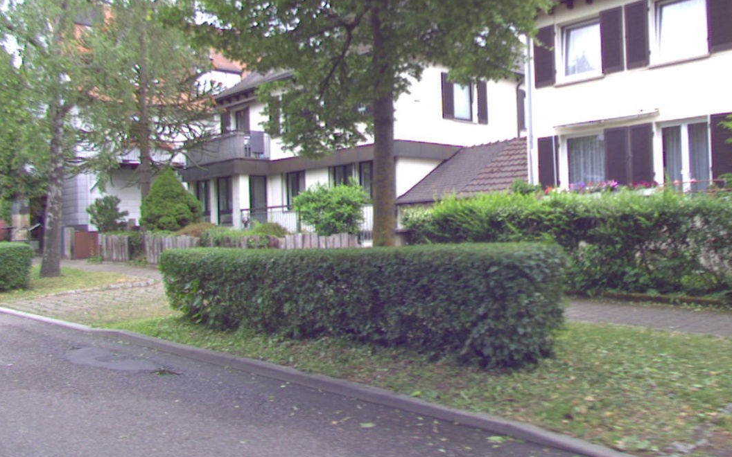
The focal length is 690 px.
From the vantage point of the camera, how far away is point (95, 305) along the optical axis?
14019mm

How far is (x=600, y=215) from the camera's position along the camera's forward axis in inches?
407

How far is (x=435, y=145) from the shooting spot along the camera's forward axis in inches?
881

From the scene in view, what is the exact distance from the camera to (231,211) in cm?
2671

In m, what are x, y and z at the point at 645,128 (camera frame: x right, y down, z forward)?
(6.38, -2.23, 15.12)

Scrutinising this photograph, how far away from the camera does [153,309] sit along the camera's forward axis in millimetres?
12703

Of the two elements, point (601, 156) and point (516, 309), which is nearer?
point (516, 309)

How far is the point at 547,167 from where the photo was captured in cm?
1730

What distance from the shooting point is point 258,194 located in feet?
103

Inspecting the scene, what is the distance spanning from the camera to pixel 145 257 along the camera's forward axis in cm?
2352

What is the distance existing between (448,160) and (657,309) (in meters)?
14.0

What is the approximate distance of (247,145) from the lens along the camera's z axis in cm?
2780

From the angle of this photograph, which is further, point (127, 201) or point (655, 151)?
point (127, 201)

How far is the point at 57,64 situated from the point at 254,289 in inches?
396

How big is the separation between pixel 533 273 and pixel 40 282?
14.8m

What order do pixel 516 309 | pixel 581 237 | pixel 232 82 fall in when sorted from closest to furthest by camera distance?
pixel 516 309 → pixel 581 237 → pixel 232 82

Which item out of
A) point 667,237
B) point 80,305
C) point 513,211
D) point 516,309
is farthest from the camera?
point 80,305

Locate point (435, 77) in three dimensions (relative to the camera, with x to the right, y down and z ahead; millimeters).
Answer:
(2345, -4856, 22717)

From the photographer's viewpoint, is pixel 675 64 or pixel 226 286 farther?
pixel 675 64

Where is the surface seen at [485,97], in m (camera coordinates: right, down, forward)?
(4.28, -4.54, 24.28)

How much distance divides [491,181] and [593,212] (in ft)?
29.6

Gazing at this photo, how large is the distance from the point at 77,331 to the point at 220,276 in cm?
297

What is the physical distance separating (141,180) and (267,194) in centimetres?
573
